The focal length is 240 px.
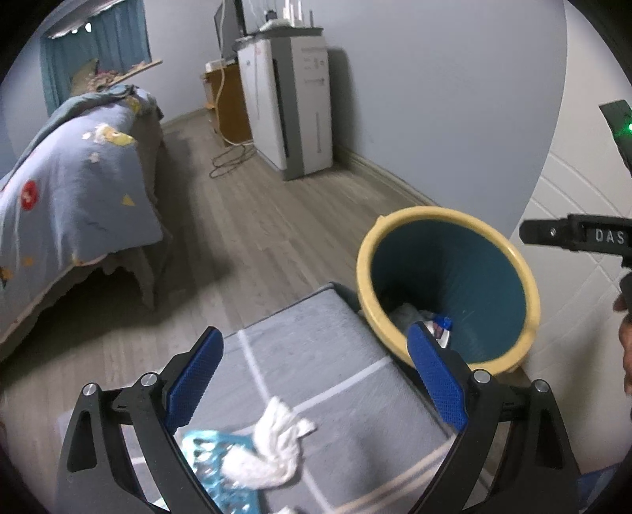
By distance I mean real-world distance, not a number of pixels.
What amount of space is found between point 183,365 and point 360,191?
85.1 centimetres

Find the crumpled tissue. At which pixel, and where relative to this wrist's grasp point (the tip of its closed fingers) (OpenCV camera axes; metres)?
(273, 446), offset (-0.040, 0.133, 0.040)

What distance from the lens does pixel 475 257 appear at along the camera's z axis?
13.46 inches

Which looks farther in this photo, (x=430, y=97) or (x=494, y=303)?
(x=430, y=97)

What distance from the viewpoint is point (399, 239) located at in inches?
13.73

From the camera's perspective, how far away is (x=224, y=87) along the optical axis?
1.01m

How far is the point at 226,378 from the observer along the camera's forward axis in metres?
0.23

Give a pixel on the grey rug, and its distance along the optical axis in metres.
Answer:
(348, 399), 0.208 metres

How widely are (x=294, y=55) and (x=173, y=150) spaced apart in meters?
1.30

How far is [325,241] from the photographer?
0.69 m

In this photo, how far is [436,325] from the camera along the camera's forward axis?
43.2 centimetres

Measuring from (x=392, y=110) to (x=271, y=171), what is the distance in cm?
57.6

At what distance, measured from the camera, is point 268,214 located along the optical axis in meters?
0.79

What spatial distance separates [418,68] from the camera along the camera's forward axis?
0.46m

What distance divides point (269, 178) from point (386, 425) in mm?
949

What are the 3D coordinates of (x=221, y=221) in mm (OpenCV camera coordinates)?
(-329, -136, 783)

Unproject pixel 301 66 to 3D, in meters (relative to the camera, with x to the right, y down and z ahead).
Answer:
(-0.055, -0.656, 0.625)

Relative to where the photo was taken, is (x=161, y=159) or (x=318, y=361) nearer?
(x=318, y=361)

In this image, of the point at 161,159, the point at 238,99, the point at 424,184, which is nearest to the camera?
the point at 424,184
